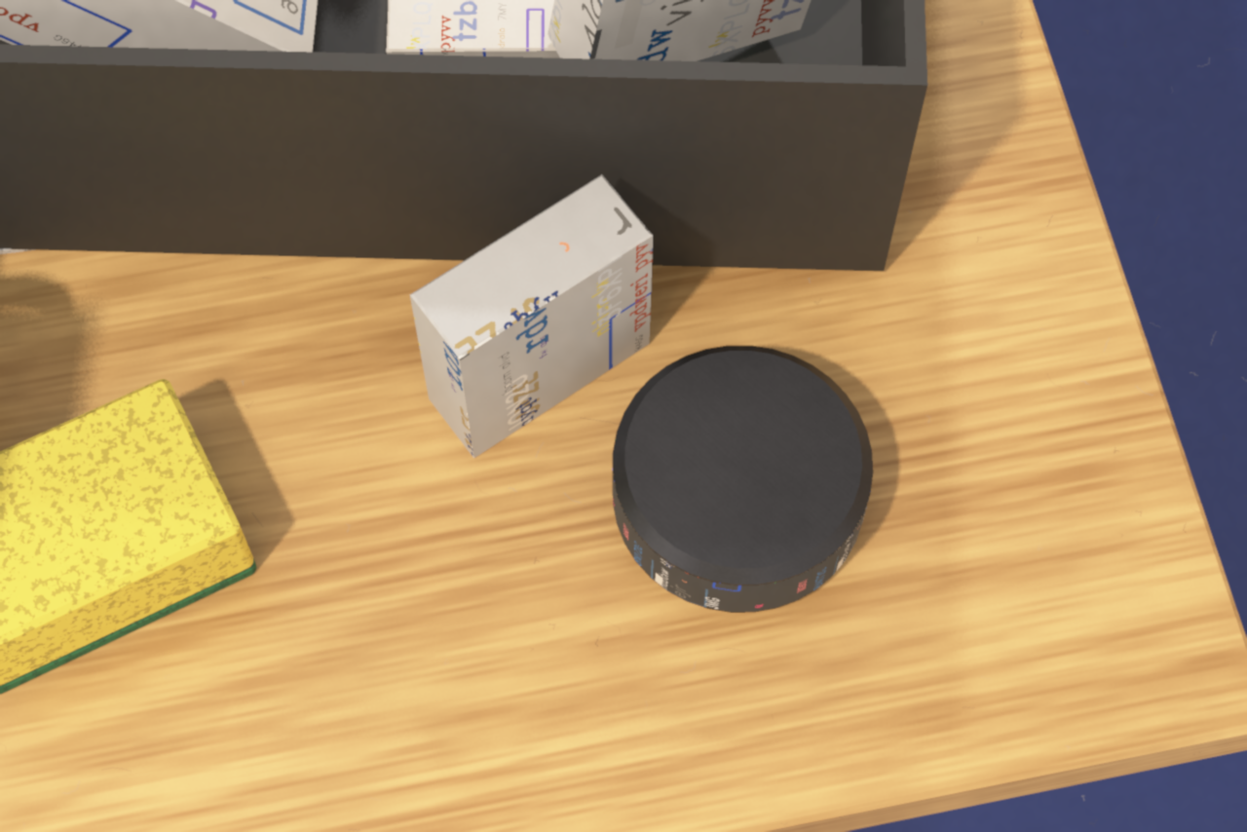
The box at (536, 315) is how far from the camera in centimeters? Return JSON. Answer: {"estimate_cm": 69.2}
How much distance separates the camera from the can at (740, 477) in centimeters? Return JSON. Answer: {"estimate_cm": 71.3}
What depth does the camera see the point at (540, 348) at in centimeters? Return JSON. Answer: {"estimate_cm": 71.5}
